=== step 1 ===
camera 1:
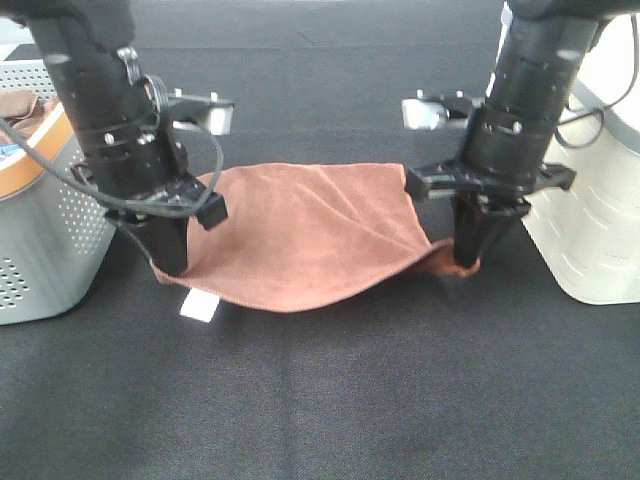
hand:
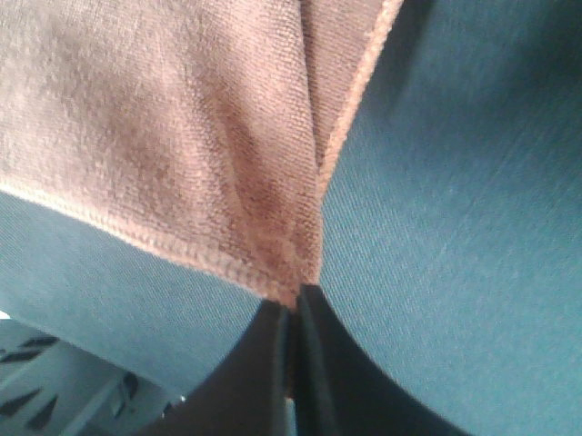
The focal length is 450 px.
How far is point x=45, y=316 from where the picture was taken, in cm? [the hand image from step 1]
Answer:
29.5
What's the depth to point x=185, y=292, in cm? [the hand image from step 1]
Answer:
25.9
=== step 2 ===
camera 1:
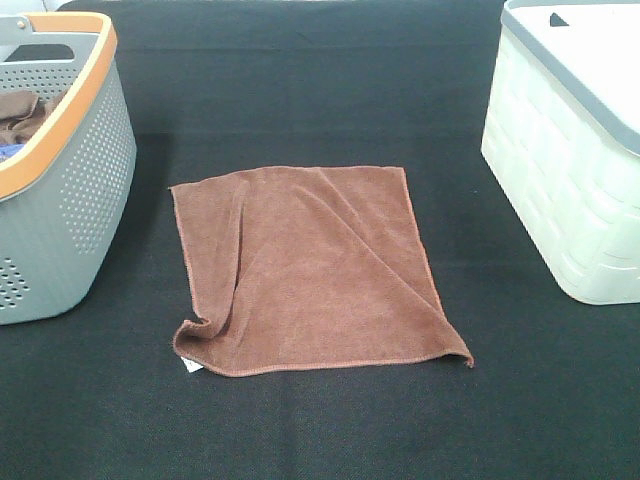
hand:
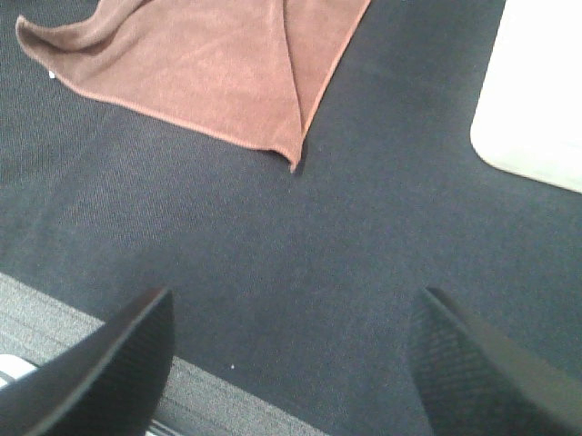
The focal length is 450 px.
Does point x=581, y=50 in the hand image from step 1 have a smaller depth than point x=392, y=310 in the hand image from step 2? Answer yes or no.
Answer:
yes
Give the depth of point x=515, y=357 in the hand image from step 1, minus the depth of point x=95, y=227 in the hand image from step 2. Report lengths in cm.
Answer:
-13.7
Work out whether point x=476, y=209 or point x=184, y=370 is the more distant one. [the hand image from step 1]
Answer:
point x=184, y=370
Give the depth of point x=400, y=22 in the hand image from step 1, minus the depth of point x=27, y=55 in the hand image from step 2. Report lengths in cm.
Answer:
-27.2
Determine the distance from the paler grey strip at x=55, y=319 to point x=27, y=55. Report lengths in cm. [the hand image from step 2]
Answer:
25.7
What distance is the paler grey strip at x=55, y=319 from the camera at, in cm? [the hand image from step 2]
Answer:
33.6
